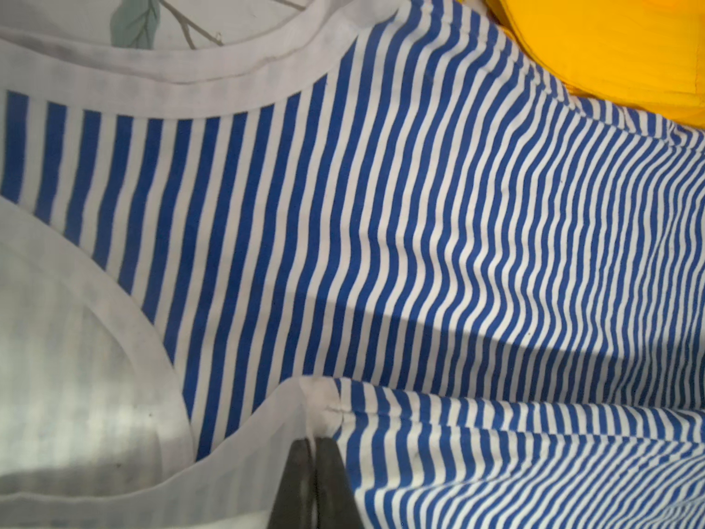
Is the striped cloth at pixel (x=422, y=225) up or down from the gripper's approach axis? up
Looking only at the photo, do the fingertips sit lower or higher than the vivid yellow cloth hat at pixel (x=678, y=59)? lower
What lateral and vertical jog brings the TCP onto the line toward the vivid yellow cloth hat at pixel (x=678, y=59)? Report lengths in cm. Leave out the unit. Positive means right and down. +20.2, -11.0
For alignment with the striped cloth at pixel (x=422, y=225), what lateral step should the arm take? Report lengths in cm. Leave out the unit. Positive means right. +5.1
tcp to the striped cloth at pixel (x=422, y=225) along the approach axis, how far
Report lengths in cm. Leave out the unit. 8.2
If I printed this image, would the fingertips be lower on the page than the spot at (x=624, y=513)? no
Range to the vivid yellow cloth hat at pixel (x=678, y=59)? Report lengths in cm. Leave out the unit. 17.4
